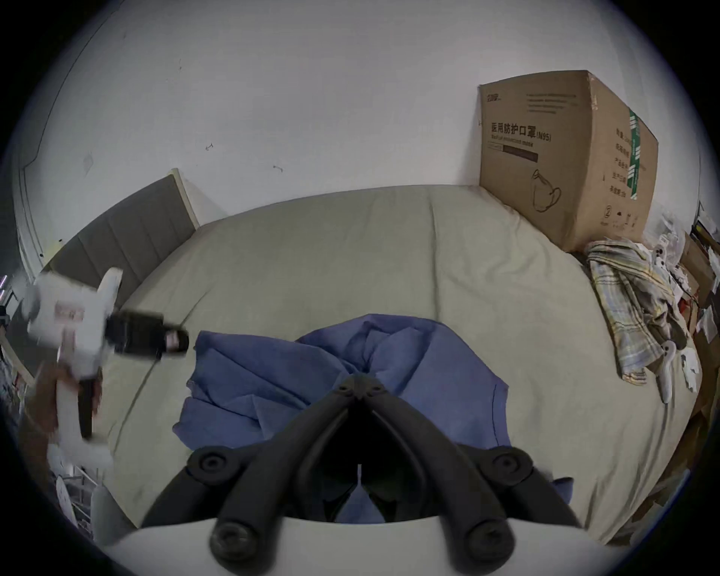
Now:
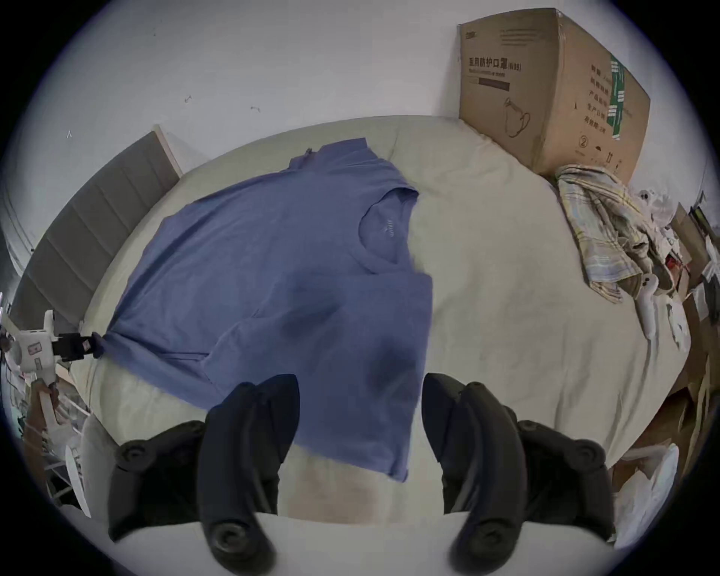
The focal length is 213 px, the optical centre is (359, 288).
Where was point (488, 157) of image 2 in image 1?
[523, 240]
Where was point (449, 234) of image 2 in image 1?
[512, 355]
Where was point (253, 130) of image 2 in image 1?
[274, 191]
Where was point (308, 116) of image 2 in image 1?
[332, 182]
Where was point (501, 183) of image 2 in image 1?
[543, 276]
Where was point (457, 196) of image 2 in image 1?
[510, 301]
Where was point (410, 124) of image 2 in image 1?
[438, 198]
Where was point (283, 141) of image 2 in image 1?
[309, 210]
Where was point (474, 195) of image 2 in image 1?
[524, 298]
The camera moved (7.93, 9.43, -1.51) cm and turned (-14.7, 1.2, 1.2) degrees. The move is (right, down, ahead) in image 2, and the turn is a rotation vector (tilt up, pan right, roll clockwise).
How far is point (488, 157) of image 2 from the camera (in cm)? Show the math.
In image 1: (523, 240)
Lens distortion: too large to triangulate
Depth: about 40.7 cm
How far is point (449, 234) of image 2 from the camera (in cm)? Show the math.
In image 1: (512, 355)
Lens distortion: too large to triangulate
Depth: about 26.0 cm
